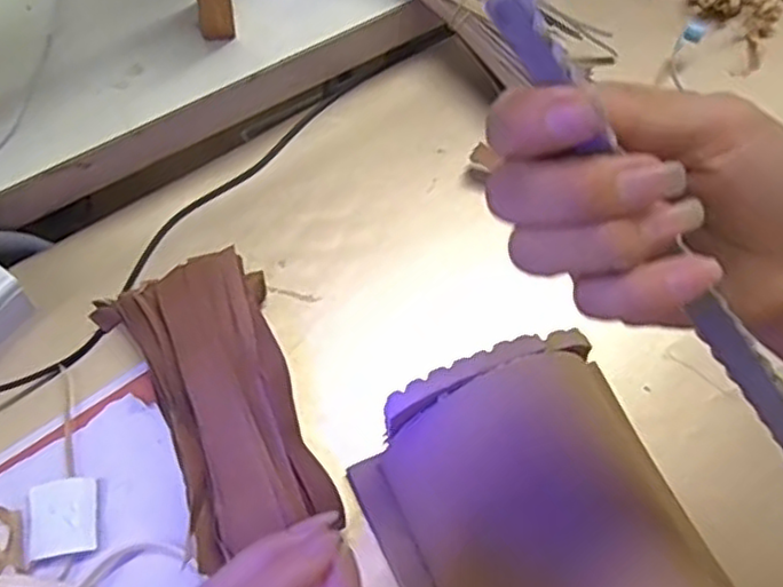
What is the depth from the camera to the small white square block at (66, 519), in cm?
42.1
